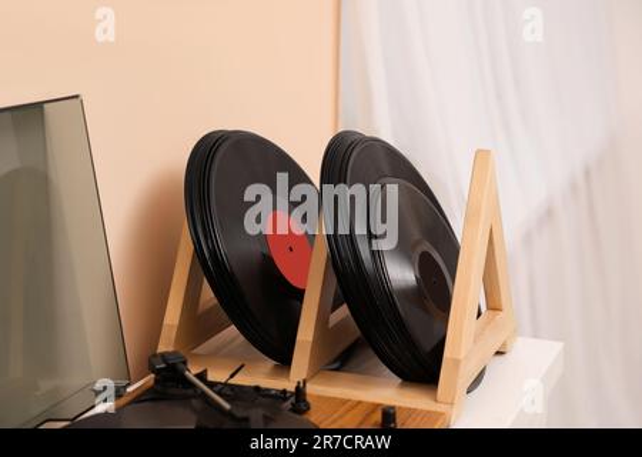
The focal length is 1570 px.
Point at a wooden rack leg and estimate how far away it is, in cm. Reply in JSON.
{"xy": [468, 292], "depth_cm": 173.1}
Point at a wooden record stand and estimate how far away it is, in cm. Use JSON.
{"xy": [344, 330], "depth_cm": 189.4}
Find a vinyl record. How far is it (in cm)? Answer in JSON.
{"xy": [398, 269], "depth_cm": 176.2}
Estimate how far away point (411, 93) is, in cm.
240.6
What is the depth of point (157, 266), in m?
1.941
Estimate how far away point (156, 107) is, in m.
1.924
